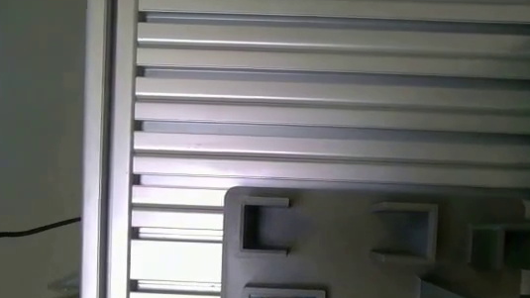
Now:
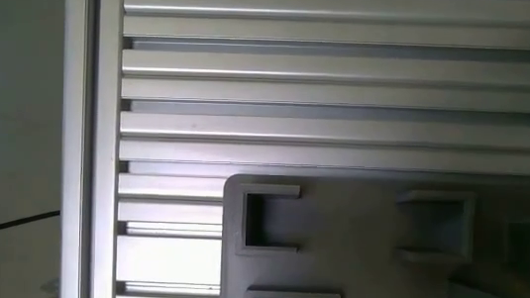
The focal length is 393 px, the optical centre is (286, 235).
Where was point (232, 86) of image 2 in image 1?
[231, 109]
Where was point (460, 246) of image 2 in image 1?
[425, 249]
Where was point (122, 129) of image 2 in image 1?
[135, 146]
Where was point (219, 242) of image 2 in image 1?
[220, 245]
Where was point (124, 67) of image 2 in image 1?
[137, 93]
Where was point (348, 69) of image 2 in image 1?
[332, 94]
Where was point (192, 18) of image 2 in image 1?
[197, 49]
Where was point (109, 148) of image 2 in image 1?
[124, 163]
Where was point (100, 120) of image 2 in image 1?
[116, 138]
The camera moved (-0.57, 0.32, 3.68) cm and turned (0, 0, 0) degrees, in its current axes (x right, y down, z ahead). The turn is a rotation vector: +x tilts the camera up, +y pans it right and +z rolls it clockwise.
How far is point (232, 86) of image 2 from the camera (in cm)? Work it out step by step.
Same point in image 1: (231, 109)
Lens distortion: small
With the camera's turn undone = (231, 109) rotated by (0, 0, 0) degrees = (231, 109)
Shift in y = 109 − 86 = 23 px
Pixels from centre = 109 − 235 = -126 px
Depth = (focal length × move down − pixels from centre × move ahead) / shift = (393 × 0.32 − (-126) × 3.68) / 23 = (125.76 − (-463.68)) / 23 = 589.44 / 23 = 25.6 cm
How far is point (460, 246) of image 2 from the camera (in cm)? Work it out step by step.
Same point in image 1: (425, 249)
Lens distortion: small
With the camera's turn undone = (425, 249) rotated by (0, 0, 0) degrees = (425, 249)
Shift in x = 425 − 460 = -35 px
Pixels from centre = 425 − 286 = 139 px
Depth = (focal length × move right − pixels from centre × move ahead) / shift = (393 × (-0.57) − 139 × 3.68) / (-35) = (-224.01 − 511.52) / (-35) = -735.53 / (-35) = 21.0 cm
